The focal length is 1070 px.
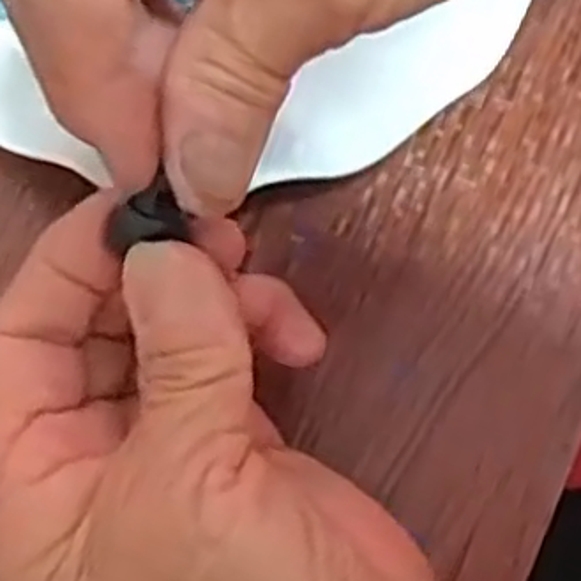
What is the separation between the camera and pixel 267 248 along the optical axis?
286 mm

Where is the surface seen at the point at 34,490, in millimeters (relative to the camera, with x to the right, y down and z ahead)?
(-48, 37, 201)

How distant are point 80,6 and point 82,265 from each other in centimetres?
6.0

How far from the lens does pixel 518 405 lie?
0.893ft

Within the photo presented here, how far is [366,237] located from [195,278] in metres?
0.089

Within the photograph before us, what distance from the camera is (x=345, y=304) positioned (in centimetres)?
28.4

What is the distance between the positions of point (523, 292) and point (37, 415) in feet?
0.443

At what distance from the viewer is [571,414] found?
0.272m

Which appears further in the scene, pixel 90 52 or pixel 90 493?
pixel 90 493

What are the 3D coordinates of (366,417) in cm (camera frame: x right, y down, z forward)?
(2.0, 3.3, 27.4)

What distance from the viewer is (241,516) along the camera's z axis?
0.191m

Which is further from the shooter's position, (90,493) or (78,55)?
(90,493)

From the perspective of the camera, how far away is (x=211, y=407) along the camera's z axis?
0.203m

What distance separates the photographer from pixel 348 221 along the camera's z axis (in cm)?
29.1

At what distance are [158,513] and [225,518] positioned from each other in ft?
0.039

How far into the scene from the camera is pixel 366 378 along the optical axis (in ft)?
0.910

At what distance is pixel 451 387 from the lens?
0.275m

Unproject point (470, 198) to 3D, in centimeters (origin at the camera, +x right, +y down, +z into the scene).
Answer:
(5.0, -2.6, 29.5)

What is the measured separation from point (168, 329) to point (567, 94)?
15.3 centimetres

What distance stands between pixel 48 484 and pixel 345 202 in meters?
0.125
